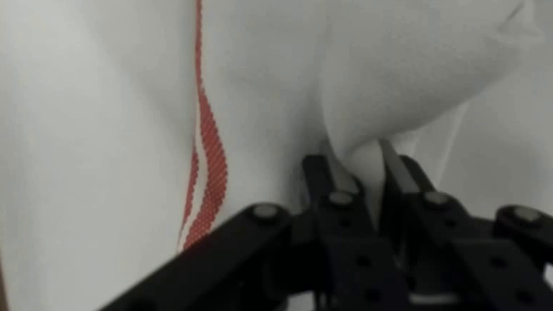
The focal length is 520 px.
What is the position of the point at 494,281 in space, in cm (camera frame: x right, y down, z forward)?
(3.9, 2.2, 9.7)

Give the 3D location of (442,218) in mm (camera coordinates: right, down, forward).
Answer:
(39, 15, 125)

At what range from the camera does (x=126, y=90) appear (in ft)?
0.65

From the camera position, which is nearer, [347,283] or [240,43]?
[347,283]

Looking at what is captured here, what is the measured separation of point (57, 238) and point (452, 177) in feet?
0.54

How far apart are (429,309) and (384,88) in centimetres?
7.0

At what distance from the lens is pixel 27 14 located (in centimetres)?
19.2

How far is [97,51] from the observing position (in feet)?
0.64

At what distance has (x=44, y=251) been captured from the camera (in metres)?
0.23

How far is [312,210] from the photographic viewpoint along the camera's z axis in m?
0.13

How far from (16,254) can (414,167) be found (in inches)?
7.02

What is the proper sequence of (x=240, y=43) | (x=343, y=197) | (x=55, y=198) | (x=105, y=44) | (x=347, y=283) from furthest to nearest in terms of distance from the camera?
(x=55, y=198) → (x=105, y=44) → (x=240, y=43) → (x=343, y=197) → (x=347, y=283)

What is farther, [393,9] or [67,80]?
[67,80]

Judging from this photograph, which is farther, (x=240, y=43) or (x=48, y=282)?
(x=48, y=282)

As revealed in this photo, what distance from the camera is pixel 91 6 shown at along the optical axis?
0.19 meters

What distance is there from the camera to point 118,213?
22.0 cm

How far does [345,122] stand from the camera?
153 millimetres

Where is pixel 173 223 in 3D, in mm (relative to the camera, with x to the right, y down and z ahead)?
(-43, 28, 218)

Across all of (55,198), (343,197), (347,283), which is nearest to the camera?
(347,283)

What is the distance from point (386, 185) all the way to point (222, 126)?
5.7 cm

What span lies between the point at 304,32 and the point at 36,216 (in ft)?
0.47

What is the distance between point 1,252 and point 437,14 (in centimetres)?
20.6

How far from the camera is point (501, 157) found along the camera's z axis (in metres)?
0.19
